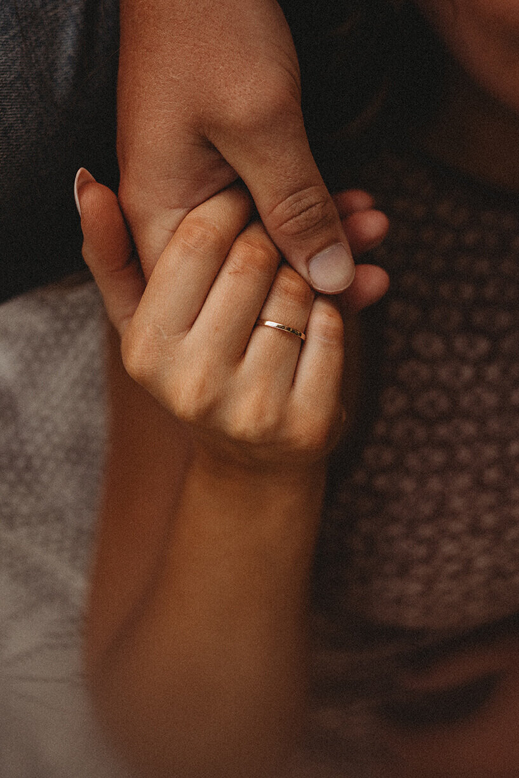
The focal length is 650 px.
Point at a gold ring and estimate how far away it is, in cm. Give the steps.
Position in the image: (282, 328)
Endpoints: (258, 320), (305, 336)
Size in pixels = √((305 − 258)² + (336 − 320)²) = 50 px
Real size ≈ 1.8 cm
Depth = focal length × real size ÷ size in pixels = 650 × 1.8 ÷ 50 = 23.4 cm
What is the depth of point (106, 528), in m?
0.32
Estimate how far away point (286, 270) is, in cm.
24.2
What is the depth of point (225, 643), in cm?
29.2
